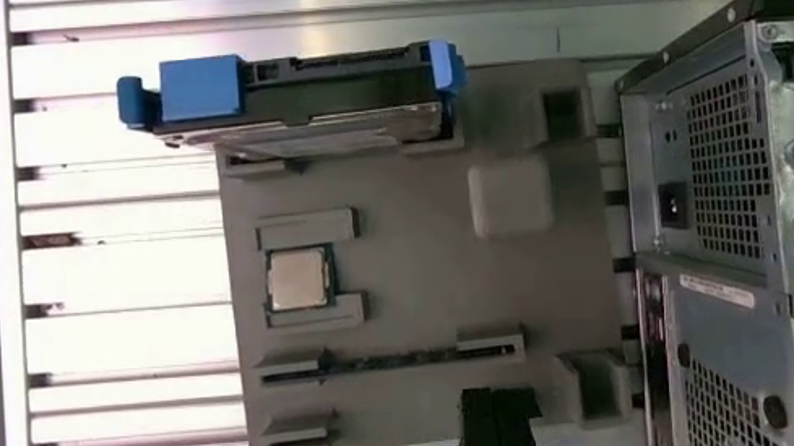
Looking at the blue strip at 202,90, how wide is it (centimeters)? Just the number. 2.7
What's the depth to the blue strip at 202,90 (centimeters)? Just the number. 21.7
